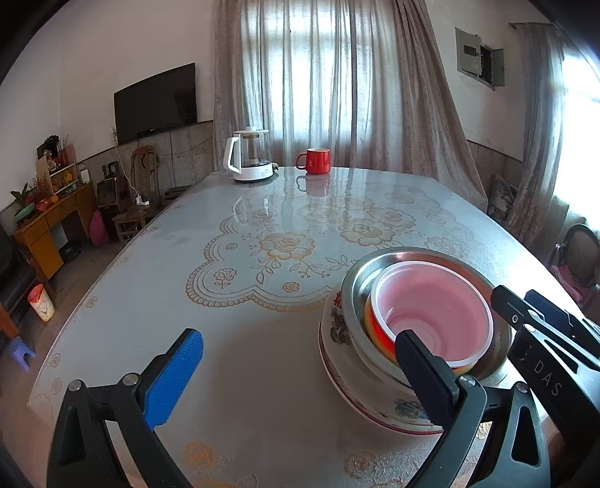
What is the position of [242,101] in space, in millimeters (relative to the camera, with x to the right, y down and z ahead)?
(-460, -1314, 1514)

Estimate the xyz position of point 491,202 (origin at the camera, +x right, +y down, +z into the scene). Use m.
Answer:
(2.154, -0.672, 1.843)

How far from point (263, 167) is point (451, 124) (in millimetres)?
1806

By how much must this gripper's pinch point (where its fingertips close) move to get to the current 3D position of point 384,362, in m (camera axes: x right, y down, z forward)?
(0.054, 0.028, -0.003)

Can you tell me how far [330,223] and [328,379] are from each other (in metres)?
0.32

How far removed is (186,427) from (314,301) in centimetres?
19.6

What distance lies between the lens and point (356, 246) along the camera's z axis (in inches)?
14.69

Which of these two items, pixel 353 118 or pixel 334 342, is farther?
pixel 353 118

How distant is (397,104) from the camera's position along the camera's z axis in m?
1.41

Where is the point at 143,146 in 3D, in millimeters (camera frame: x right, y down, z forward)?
(-1511, -1124, 1666)

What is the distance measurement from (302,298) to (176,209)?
44.0cm

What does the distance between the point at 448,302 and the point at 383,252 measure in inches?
3.37

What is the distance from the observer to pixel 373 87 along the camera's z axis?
1.39m

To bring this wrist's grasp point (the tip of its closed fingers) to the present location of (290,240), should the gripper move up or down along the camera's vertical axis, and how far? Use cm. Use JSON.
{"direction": "up", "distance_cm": 7.1}

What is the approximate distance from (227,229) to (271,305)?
0.22m

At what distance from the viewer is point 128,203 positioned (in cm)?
187.1

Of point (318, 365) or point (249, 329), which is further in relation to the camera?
point (249, 329)

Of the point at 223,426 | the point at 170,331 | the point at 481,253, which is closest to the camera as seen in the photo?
the point at 223,426

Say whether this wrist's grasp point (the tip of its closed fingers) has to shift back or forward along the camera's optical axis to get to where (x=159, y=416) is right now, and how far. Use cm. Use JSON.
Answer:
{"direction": "back", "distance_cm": 7.6}

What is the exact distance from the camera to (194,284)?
11.48 inches

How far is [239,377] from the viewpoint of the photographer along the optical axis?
0.19 metres

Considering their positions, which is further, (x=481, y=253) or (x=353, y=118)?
(x=353, y=118)

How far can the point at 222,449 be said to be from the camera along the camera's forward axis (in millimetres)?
130

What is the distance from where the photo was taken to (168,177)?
6.229 ft

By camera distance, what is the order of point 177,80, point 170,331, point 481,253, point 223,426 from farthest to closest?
1. point 177,80
2. point 481,253
3. point 170,331
4. point 223,426

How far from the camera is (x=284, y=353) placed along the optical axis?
0.21 metres

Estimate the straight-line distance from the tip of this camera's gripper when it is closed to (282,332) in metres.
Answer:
0.11
